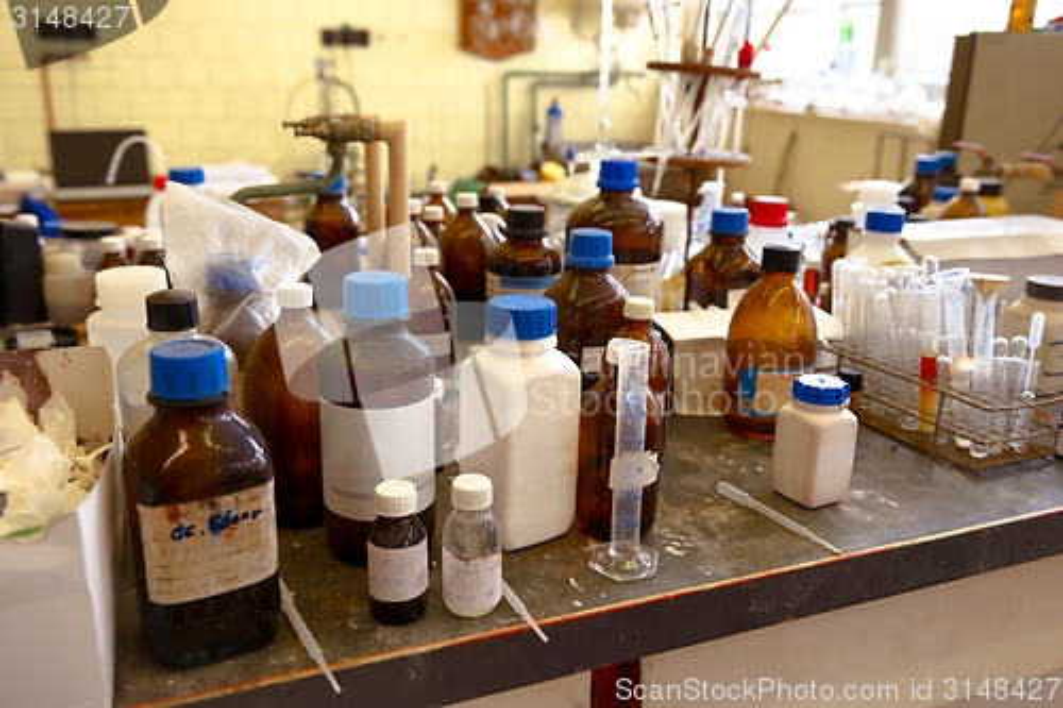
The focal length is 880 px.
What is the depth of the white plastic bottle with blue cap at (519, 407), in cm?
85.7
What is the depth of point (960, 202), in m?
1.720
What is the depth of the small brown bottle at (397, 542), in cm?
75.6
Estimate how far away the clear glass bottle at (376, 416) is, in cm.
81.0
